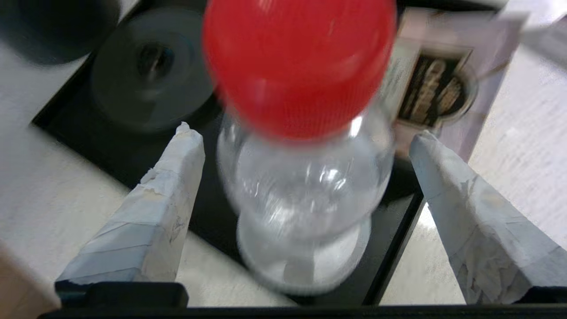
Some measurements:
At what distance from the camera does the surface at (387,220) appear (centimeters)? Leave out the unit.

21.4

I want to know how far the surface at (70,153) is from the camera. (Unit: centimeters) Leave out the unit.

25.6

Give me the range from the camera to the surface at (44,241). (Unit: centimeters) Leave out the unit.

23.2

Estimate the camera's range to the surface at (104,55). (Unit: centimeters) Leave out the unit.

26.3

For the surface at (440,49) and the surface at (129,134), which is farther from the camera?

surface at (129,134)

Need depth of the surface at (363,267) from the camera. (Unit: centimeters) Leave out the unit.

20.5

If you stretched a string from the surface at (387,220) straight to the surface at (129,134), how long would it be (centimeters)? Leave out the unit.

23.3

